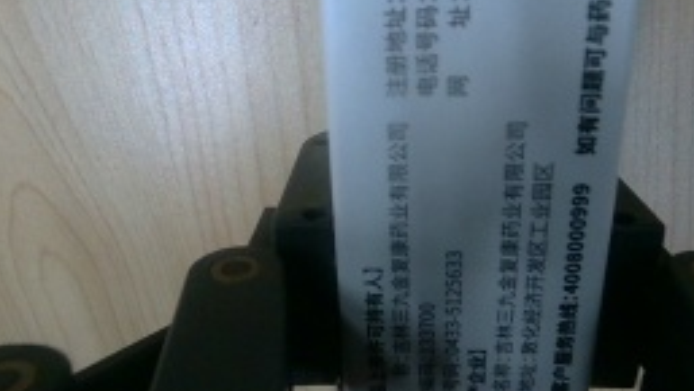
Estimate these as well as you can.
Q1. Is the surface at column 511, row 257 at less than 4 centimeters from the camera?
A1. No.

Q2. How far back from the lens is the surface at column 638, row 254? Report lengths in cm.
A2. 7.6

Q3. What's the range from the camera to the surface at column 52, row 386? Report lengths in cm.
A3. 6.0

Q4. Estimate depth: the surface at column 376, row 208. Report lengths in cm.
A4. 6.9

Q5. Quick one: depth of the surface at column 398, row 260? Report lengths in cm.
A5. 7.2

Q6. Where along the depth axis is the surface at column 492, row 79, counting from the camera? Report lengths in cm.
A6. 6.0

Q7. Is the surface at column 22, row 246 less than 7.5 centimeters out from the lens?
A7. No.

